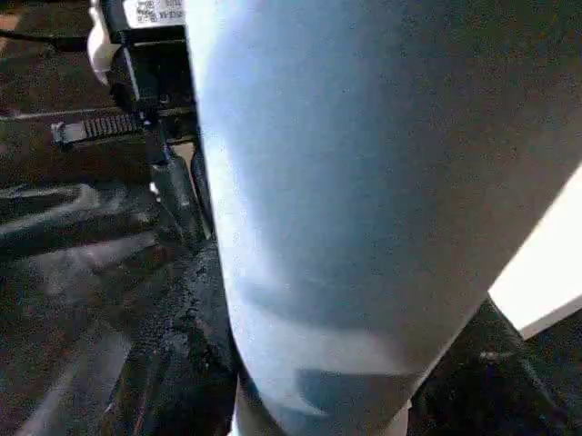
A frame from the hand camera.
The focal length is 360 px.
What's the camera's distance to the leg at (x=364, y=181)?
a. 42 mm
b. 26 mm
a.
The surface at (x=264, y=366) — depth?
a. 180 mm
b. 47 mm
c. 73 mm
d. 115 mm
c.
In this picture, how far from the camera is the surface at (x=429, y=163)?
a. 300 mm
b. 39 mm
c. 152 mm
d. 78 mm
b.
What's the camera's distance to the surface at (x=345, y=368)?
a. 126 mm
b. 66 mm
b.
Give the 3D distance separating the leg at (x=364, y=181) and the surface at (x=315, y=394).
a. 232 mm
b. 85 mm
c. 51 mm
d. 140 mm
c.
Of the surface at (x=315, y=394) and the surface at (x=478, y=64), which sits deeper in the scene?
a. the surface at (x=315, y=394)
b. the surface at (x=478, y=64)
a.
